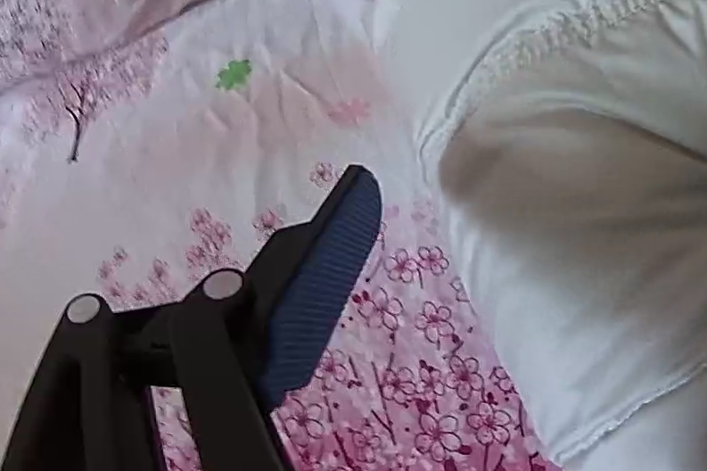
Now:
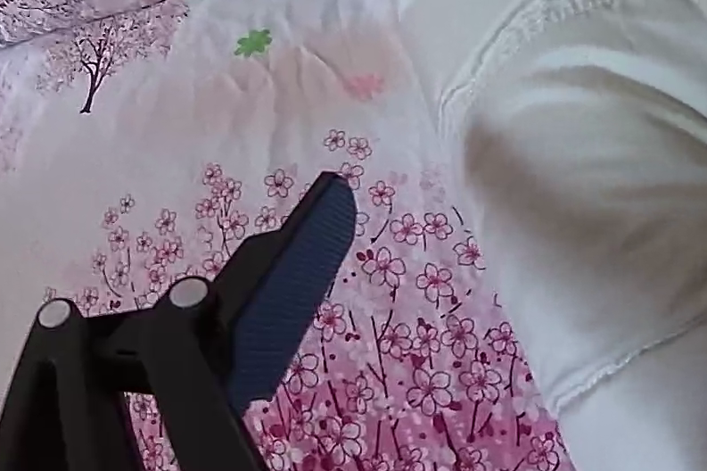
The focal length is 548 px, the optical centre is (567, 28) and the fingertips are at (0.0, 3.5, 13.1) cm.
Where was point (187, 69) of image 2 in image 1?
[170, 106]
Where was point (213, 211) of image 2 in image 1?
[204, 259]
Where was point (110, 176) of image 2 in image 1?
[102, 226]
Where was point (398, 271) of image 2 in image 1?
[396, 312]
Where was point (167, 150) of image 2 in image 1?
[156, 194]
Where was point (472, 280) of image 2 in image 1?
[473, 317]
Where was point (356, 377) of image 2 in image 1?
[361, 426]
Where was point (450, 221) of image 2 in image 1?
[446, 255]
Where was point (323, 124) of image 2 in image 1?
[308, 157]
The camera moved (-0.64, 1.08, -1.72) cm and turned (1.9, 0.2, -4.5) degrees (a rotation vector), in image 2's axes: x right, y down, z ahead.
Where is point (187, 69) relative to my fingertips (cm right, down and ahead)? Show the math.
In image 1: (170, 106)
Lens distortion: too large to triangulate
Depth by eye ≈ 25.0 cm
Right of the camera ≈ -21.1 cm
Down from the camera ≈ 2.3 cm
Offset = (right, down, depth) − fingertips = (-21.1, 2.3, 25.0) − (0.0, 3.5, 13.1) = (-21.1, -1.2, 11.9) cm
Would closing now pinch that exact spot? no
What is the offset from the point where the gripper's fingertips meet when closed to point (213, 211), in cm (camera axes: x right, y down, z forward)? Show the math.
In image 1: (204, 259)
Lens distortion: too large to triangulate
Depth by eye ≈ 18.8 cm
Right of the camera ≈ -15.1 cm
Down from the camera ≈ 7.8 cm
Offset = (right, down, depth) − fingertips = (-15.1, 7.8, 18.8) − (0.0, 3.5, 13.1) = (-15.1, 4.3, 5.7) cm
Would closing now pinch that exact spot? no
